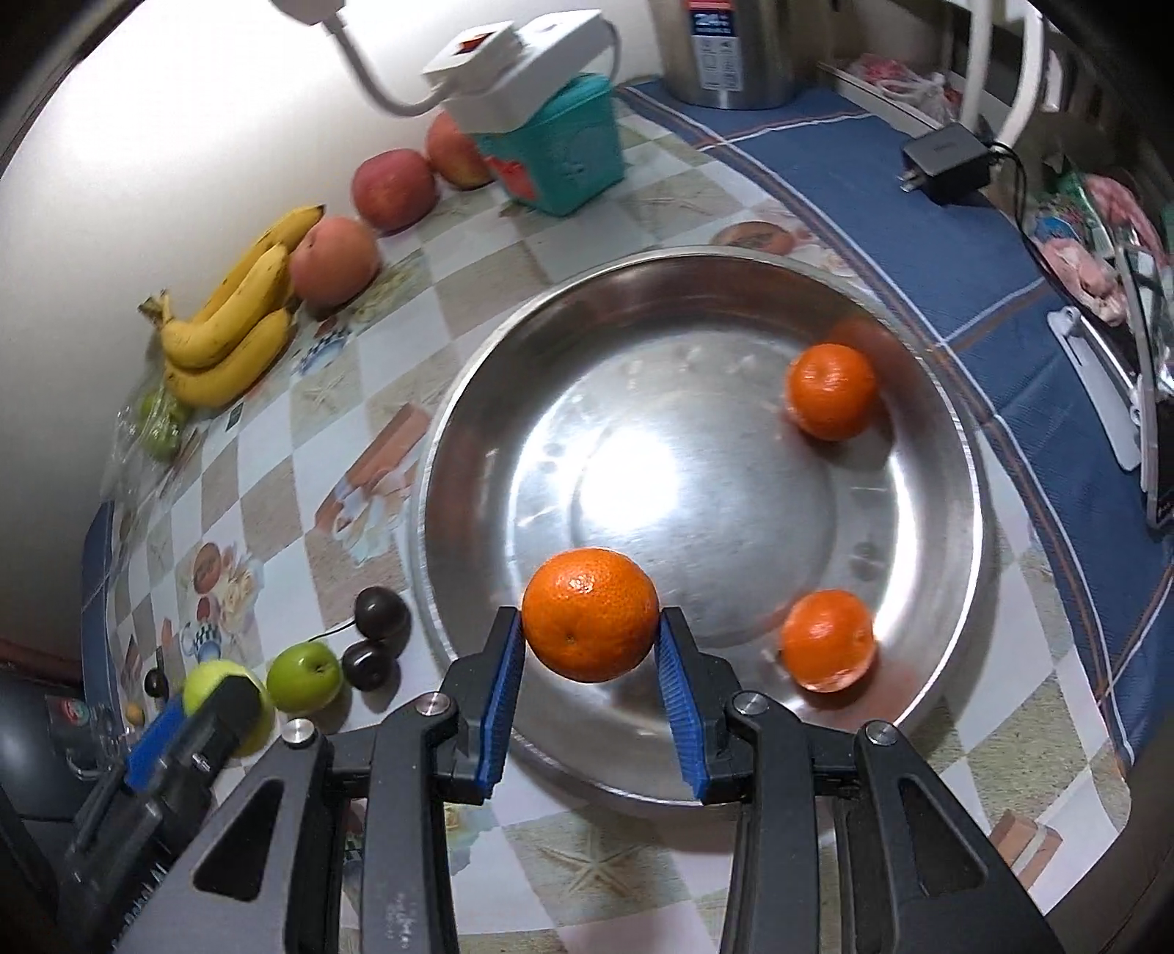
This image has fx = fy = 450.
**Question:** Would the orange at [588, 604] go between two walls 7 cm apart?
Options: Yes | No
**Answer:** Yes

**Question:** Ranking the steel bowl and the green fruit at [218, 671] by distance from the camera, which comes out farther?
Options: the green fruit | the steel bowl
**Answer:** the steel bowl

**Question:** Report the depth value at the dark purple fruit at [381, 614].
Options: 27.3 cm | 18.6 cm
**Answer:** 18.6 cm

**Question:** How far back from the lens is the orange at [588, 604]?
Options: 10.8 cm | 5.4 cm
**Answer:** 10.8 cm

